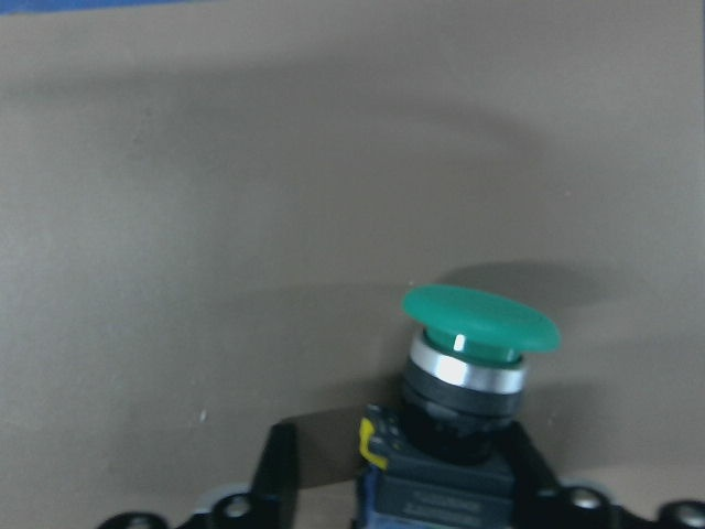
Prompt: Give the pixel coordinates of a green-capped button. (Use skip if it's out of view.)
Response: 478,320

Prompt: From where this photo was taken, how far away is the spot at 28,427 (meters)? Leave out the unit.
Response: 0.146

Prompt: I'd like the distance from the camera to the spot at 203,360. [meters] Leave out the unit.
Response: 0.146

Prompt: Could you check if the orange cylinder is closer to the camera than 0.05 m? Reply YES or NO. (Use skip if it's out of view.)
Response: skip

